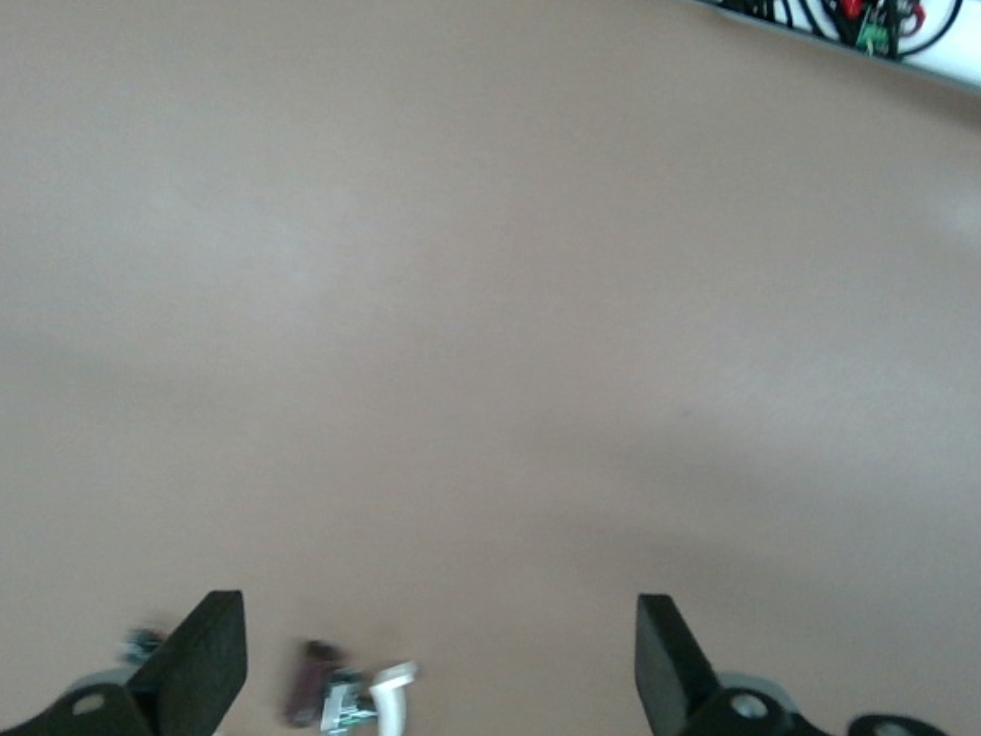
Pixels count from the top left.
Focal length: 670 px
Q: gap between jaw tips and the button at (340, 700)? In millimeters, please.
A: 429
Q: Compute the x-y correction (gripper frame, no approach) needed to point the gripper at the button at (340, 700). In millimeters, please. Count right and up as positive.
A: (-104, -227)
